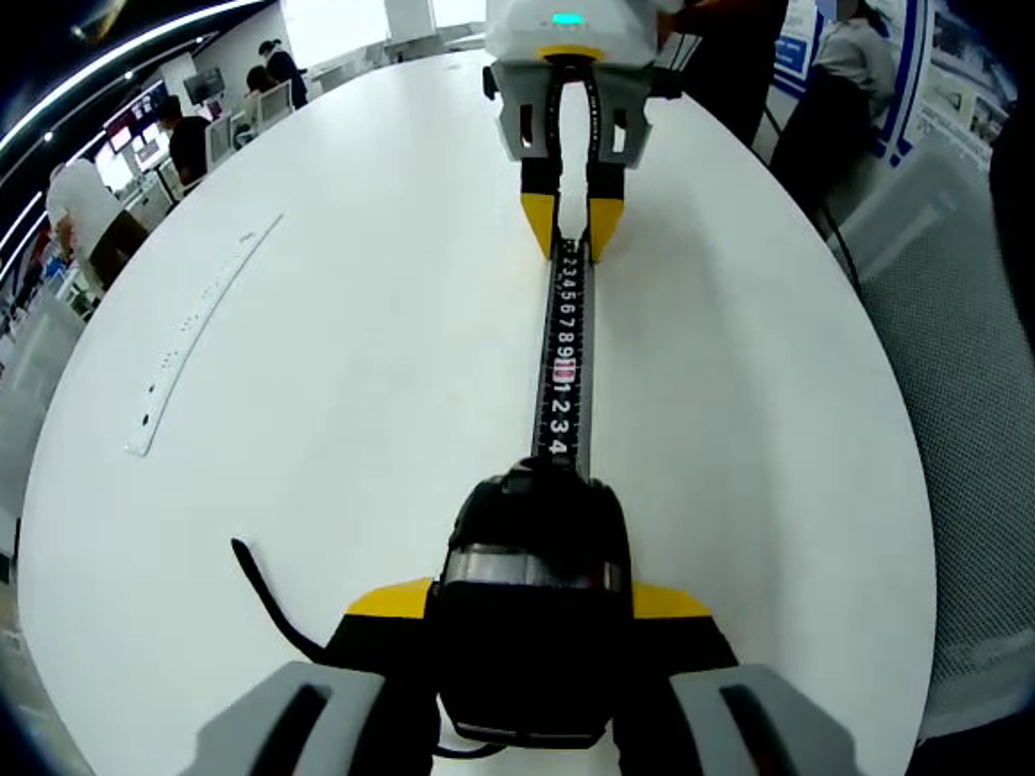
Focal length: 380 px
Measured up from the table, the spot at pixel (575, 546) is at 8.0 cm.
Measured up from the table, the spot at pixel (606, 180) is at 5.9 cm.
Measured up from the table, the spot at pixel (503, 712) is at 6.8 cm.
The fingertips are 3.1 cm off the table.
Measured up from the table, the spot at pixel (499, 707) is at 6.9 cm.
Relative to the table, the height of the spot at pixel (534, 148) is 7.6 cm.
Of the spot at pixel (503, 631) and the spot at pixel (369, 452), the spot at pixel (503, 631) is higher.
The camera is 16.0 cm above the table.
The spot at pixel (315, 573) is 0.0 cm above the table.
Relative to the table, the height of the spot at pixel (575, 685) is 7.5 cm.
